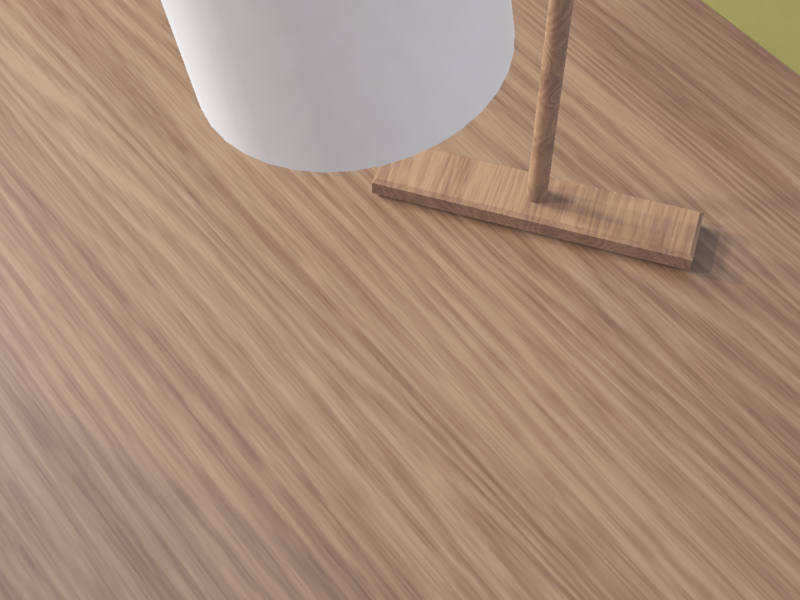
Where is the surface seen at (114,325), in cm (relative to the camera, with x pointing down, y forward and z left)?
(1.2, 62.4, 13.4)

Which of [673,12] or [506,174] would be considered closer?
[506,174]

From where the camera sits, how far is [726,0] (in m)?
2.089

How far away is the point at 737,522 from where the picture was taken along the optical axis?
0.566m

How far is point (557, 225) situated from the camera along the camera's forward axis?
25.29 inches

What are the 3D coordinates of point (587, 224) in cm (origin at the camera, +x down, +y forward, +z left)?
(-3.6, 64.1, -9.0)

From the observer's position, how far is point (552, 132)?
0.608 meters

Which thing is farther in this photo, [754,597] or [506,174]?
[506,174]

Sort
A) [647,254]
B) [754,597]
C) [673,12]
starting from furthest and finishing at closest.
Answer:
[673,12]
[647,254]
[754,597]

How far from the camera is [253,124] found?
313 mm

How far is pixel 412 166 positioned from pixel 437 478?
16.7cm

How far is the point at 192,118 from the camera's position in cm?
69.7

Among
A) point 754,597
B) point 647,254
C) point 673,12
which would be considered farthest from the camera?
point 673,12

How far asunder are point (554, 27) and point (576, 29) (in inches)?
7.32

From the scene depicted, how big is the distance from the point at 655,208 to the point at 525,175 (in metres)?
0.065

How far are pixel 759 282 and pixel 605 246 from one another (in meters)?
0.075

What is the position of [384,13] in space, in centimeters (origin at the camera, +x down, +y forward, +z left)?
(-6.1, 28.3, 0.3)

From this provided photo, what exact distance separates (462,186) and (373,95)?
0.357 meters

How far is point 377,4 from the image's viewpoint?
281 millimetres

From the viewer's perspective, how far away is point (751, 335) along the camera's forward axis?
0.619 m

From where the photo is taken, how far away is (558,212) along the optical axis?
645mm

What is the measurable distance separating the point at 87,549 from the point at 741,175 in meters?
0.365
